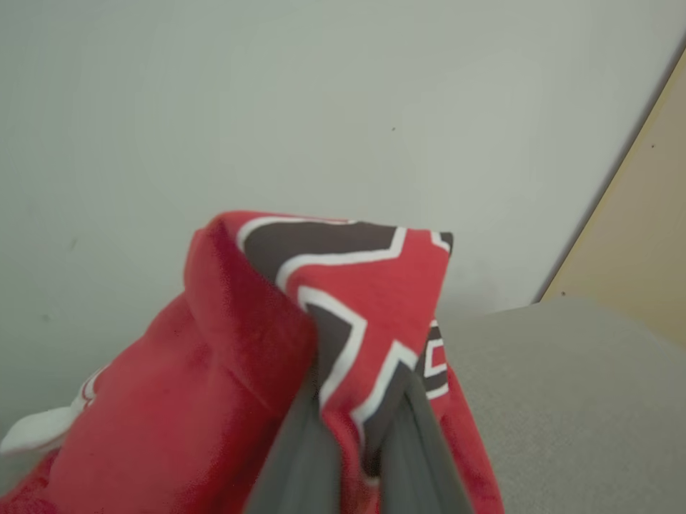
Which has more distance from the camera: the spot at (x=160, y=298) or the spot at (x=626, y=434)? I'd go with the spot at (x=160, y=298).
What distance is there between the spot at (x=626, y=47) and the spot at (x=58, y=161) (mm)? I'd say 867 millimetres.
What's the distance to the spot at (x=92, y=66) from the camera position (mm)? The depth is 315 millimetres.
